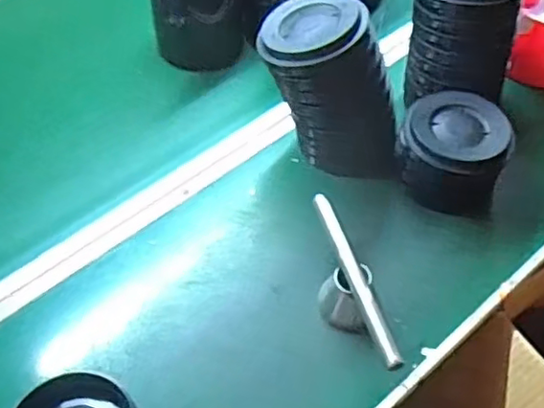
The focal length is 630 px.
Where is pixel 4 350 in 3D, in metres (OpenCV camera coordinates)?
(-0.277, 0.151, 0.639)

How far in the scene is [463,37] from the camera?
762mm

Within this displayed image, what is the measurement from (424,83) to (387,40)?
194 mm

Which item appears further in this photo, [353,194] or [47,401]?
[353,194]

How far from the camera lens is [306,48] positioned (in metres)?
0.678

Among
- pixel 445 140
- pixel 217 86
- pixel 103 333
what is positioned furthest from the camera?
pixel 217 86

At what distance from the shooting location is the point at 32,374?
0.628m

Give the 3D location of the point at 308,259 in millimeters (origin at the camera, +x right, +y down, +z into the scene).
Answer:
(41, 61, 699)

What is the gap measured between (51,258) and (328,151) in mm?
361

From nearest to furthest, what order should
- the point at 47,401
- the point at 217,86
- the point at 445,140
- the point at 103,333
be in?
the point at 47,401 → the point at 103,333 → the point at 445,140 → the point at 217,86

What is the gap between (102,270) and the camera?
70.0 centimetres

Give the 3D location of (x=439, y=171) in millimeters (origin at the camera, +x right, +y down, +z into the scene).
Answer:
(194, -37, 733)

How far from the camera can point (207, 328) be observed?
25.86 inches

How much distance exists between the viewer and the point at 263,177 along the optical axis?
0.777 metres

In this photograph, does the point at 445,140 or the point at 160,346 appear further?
the point at 445,140

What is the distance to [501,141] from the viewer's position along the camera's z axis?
0.714 meters

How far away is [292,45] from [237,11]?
0.263 m

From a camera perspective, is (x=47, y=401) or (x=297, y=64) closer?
(x=47, y=401)

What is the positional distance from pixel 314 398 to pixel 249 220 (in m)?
0.215

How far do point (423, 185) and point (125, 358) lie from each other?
38.9 cm

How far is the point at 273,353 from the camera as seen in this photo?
0.642m

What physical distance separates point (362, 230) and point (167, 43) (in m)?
0.433

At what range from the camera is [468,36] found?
760 mm
